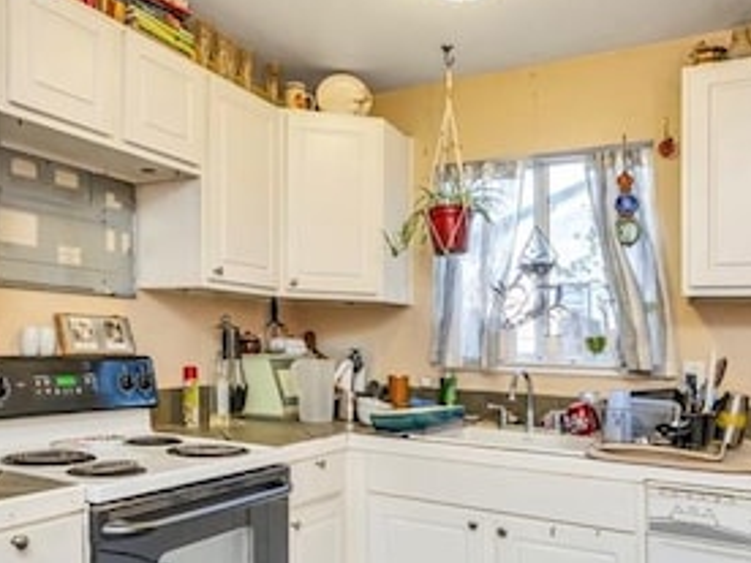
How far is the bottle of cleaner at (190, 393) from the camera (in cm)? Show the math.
Endpoints: (191, 363), (191, 430)
Actual size ≈ 27.0 cm
Size in pixels = 430 - 363 = 67 px
Focal length ≈ 740 px
Distance = focal length · actual size / size in pixels = 740 · 27.0 / 67 = 298.2 cm
